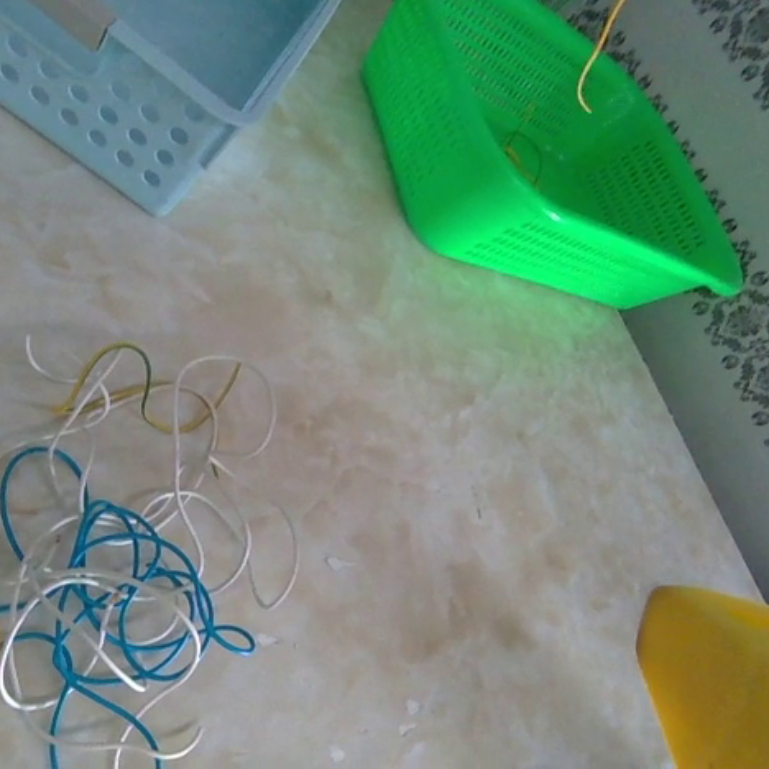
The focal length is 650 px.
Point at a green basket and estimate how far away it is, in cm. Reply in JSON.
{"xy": [521, 184], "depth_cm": 36.9}
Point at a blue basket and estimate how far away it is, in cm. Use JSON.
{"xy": [225, 71], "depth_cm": 40.5}
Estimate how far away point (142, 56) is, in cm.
24.4
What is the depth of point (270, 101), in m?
0.282
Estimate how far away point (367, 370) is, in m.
0.371
